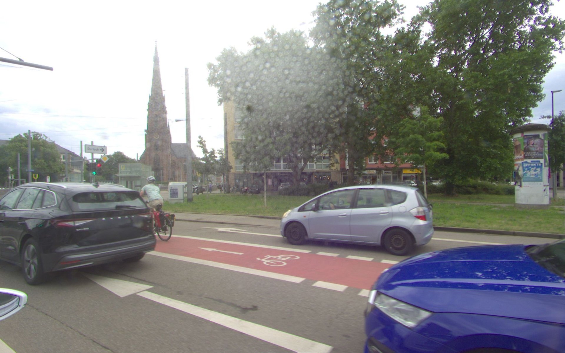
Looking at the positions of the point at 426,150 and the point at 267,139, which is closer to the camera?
the point at 426,150

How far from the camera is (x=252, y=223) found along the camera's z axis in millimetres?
11637

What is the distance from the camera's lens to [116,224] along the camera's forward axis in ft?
15.4

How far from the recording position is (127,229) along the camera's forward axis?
4.85m

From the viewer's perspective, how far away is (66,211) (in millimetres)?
4325

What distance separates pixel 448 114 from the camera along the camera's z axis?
26.4m

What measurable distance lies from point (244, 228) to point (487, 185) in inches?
1138

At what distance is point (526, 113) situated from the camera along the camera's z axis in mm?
22539

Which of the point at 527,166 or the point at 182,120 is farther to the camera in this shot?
the point at 182,120

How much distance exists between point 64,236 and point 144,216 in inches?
47.3

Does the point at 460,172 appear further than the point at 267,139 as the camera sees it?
Yes

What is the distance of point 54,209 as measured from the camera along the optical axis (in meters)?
4.54

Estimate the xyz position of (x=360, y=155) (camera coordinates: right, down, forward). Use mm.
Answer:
(8312, -2679, 30823)

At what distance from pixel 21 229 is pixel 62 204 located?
36.8 inches

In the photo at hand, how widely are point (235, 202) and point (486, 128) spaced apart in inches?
847

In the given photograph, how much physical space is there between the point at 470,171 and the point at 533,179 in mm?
9463

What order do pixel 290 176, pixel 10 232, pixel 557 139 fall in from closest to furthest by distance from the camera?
pixel 10 232
pixel 557 139
pixel 290 176

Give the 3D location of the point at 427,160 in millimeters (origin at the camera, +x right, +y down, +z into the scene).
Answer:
(6567, -920, 13161)

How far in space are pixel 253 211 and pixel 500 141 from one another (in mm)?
24149

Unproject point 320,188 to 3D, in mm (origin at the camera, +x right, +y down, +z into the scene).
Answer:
(4116, 648, 31820)

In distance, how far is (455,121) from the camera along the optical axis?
80.5ft

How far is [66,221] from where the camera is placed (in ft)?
14.2

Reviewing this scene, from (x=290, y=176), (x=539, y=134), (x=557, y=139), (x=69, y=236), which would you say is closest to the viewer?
(x=69, y=236)
